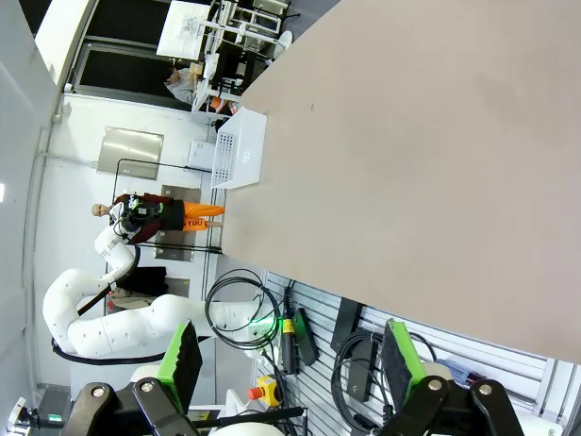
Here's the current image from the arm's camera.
How much distance lies between pixel (390, 240) and pixel (235, 22), point to point? (Unit: cm) Answer: Approx. 357 cm
What is the distance between pixel (386, 22) and pixel (467, 119), measured point to point? (Unit: cm) Answer: Approx. 26 cm
Find the depth of pixel (390, 240). (Unit: cm) Answer: Approx. 44 cm
What depth would a depth sensor at the camera report for pixel (101, 21)? (Unit: cm) Answer: Approx. 379 cm
What's the camera's distance to pixel (248, 47)? (Unit: cm) Answer: Approx. 344 cm
What is the depth value of pixel (136, 31)? (Unit: cm) Answer: Approx. 405 cm
Distance of pixel (386, 22) from camera < 90 cm? True or false? Answer: True
